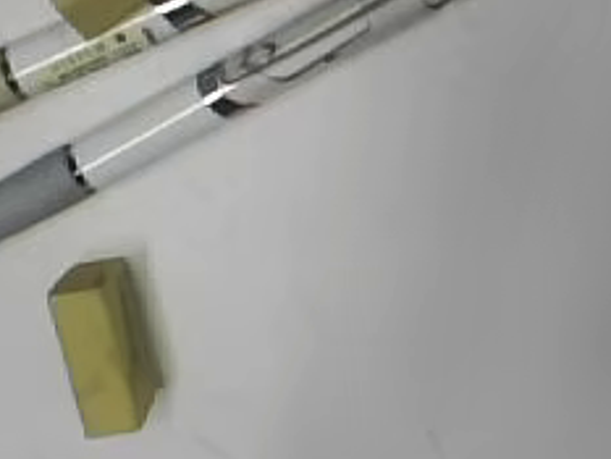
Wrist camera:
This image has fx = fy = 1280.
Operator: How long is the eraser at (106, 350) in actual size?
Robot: 0.036 m
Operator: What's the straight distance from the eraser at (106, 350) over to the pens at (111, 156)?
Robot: 0.039 m
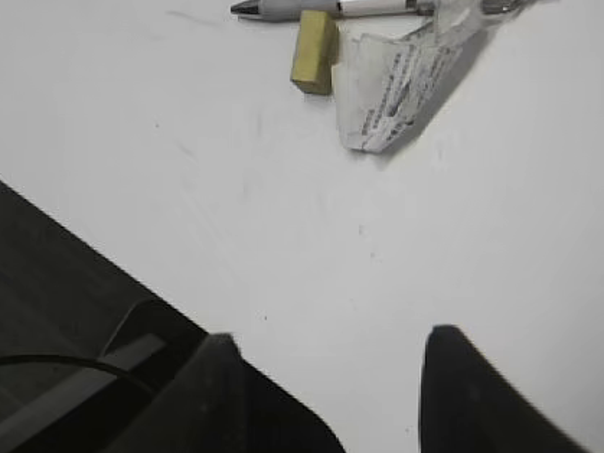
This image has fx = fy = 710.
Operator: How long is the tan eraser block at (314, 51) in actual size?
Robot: 0.034 m
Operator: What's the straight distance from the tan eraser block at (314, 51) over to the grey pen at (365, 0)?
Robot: 0.036 m
